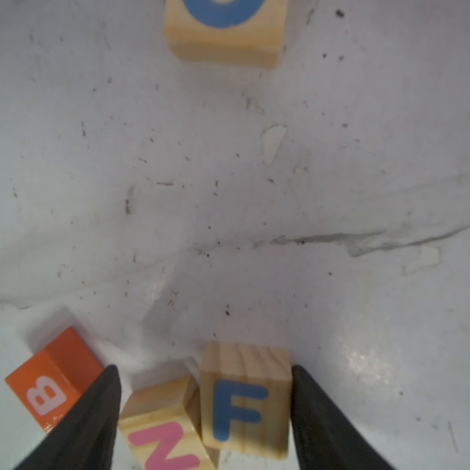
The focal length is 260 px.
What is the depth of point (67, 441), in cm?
6.3
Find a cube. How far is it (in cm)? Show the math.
Pixel: (232, 31)
Opposite edges: (164, 26), (283, 34)
Apparent size = sqrt((283 - 164)^2 + (34 - 26)^2) = 119 px
Physical size ≈ 2.9 cm
Depth = focal length * physical size / apparent size = 260 * 2.9 / 119 = 6.3 cm
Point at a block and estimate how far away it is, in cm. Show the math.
Pixel: (246, 374)
Opposite edges: (201, 397), (290, 403)
Apparent size = sqrt((290 - 201)^2 + (403 - 397)^2) = 89 px
Physical size ≈ 2.8 cm
Depth = focal length * physical size / apparent size = 260 * 2.8 / 89 = 8.2 cm
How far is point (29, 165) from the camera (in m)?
0.10
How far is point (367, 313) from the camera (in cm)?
8.6
